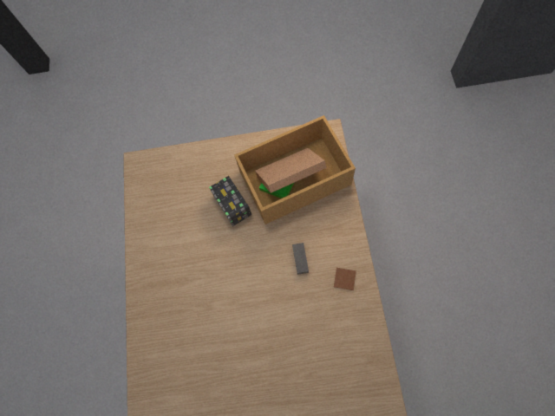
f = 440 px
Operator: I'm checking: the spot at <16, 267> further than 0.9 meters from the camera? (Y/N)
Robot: Y
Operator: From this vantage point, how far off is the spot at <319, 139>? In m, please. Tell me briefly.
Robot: Somewhere near 1.43 meters.
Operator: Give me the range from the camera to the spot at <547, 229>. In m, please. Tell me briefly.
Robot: Maybe 2.09 meters.
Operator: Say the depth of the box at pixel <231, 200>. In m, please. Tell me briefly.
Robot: I'd say 1.30 meters.
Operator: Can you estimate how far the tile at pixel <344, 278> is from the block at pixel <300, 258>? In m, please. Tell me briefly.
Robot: roughly 0.14 meters
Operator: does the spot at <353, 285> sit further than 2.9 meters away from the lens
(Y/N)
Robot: N
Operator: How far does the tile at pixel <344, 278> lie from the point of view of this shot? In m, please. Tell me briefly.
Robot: Somewhere near 1.26 meters.
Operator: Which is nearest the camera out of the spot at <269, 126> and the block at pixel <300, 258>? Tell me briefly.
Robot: The block at pixel <300, 258> is nearer.
